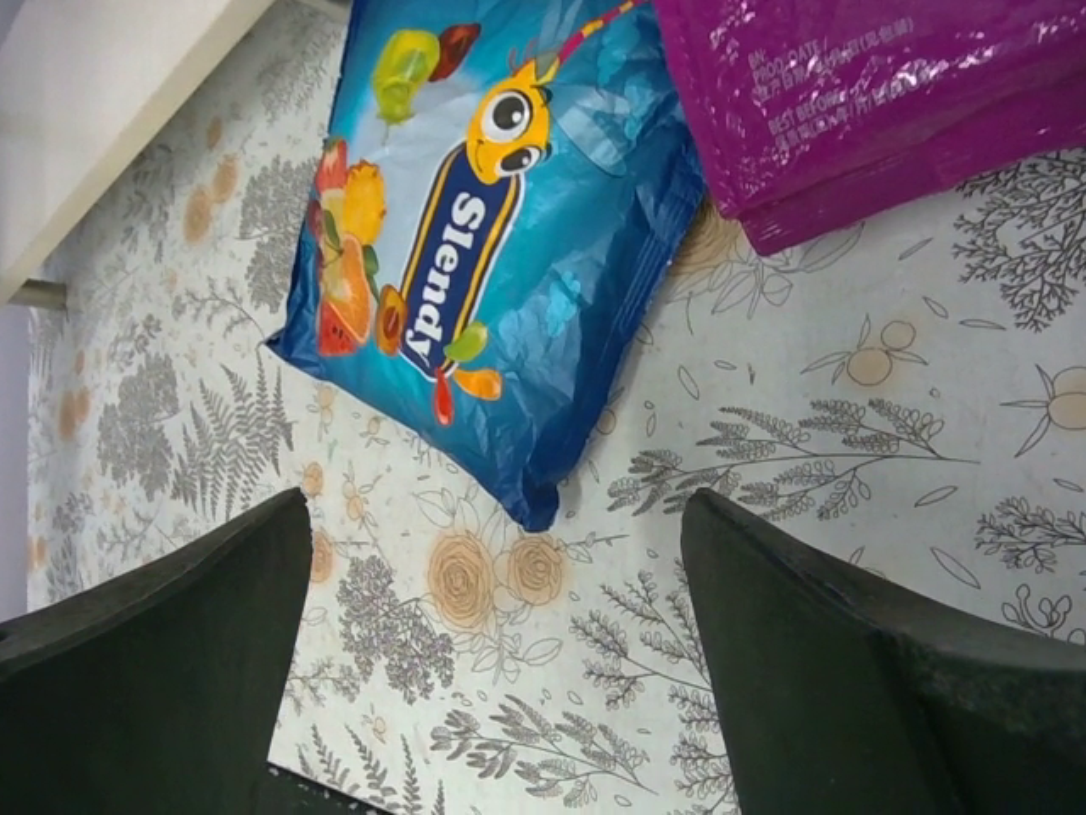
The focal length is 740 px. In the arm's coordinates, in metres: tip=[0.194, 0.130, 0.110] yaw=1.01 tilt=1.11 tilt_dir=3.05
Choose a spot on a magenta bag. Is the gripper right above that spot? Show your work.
Magenta bag: pixel (859, 101)
Going straight down, the gripper lands at: (734, 486)
Error right in the picture: about 0.057 m
Error up in the picture: about 0.083 m
Picture right, in the arm's axes = (cos(yaw), sin(yaw)) = (cos(1.01), sin(1.01)) = (0.532, 0.847)
Picture up, in the arm's axes = (-sin(yaw), cos(yaw)) = (-0.847, 0.532)
Move = error right * picture right + error up * picture up = 0.057 * (0.532, 0.847) + 0.083 * (-0.847, 0.532) = (-0.040, 0.092) m
Goal = tip + move = (0.194, 0.130) + (-0.040, 0.092) = (0.154, 0.222) m
Distance to move = sqrt((-0.040)^2 + 0.092^2) = 0.100 m
Lined up (within 0.02 m)? 0.100 >= 0.02, so no
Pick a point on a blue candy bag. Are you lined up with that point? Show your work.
Blue candy bag: pixel (509, 187)
Going straight down, the gripper lands at: (734, 486)
Error right in the picture: about -0.059 m
Error up in the picture: about 0.100 m
Picture right, in the arm's axes = (cos(yaw), sin(yaw)) = (cos(1.01), sin(1.01)) = (0.532, 0.847)
Picture up, in the arm's axes = (-sin(yaw), cos(yaw)) = (-0.847, 0.532)
Move = error right * picture right + error up * picture up = -0.059 * (0.532, 0.847) + 0.100 * (-0.847, 0.532) = (-0.116, 0.003) m
Goal = tip + move = (0.194, 0.130) + (-0.116, 0.003) = (0.078, 0.133) m
Distance to move = sqrt((-0.116)^2 + 0.003^2) = 0.116 m
Lined up (within 0.02 m)? 0.116 >= 0.02, so no
